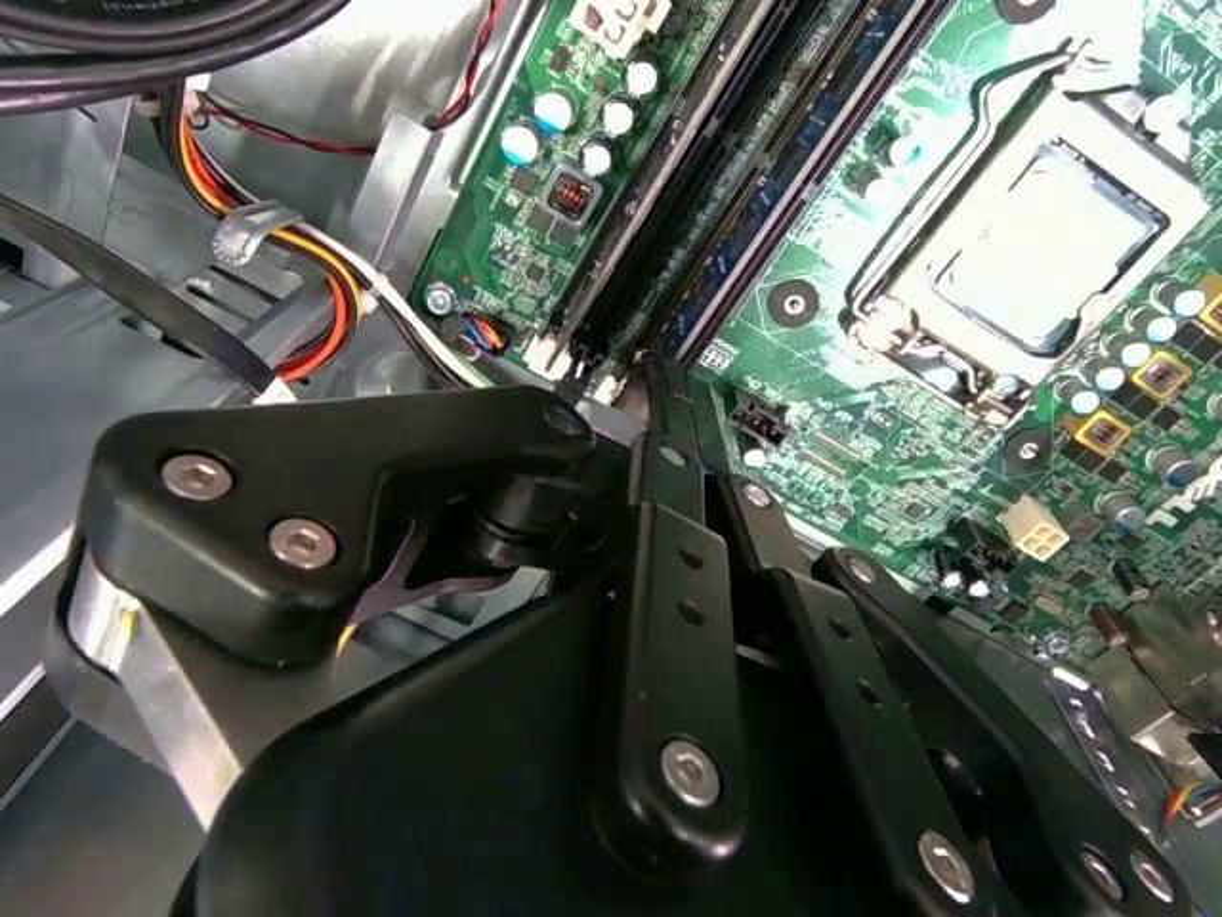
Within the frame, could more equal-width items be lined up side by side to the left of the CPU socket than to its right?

Yes.

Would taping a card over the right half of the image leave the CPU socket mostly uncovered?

No.

